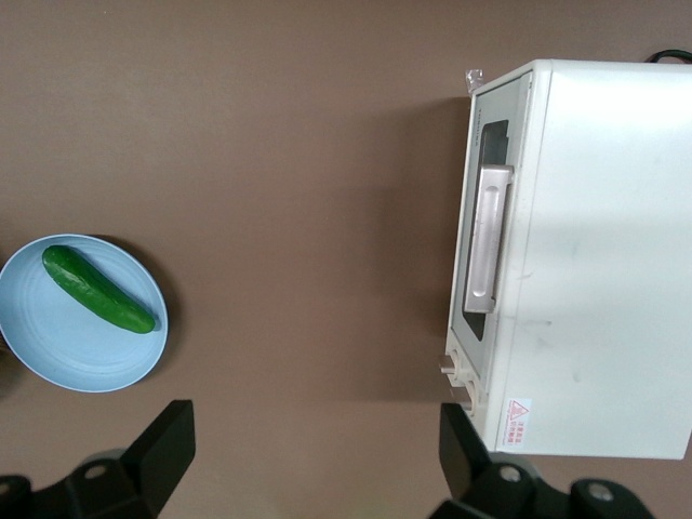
Range to pixel (56, 119)? Answer: About 0.511 m.
Ranking the knobs at (455, 373) and pixel (516, 148) by distance from the camera, which comes out farther? Answer: The knobs at (455, 373).
